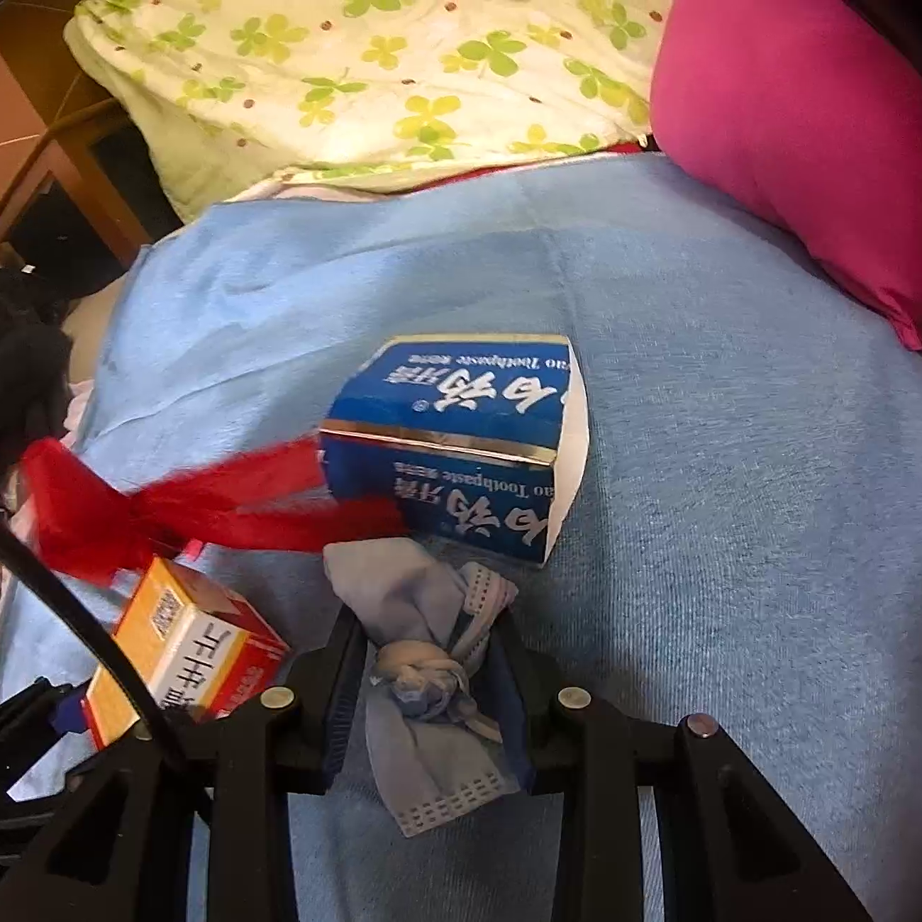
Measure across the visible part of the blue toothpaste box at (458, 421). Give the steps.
Real size ≈ 7.5 cm
Edges: (430, 532), (482, 334)
Size in pixels = √((482 - 430)² + (532 - 334)²) = 205 px
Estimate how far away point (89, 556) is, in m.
0.121
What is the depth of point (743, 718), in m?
0.088
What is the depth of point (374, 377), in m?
0.159
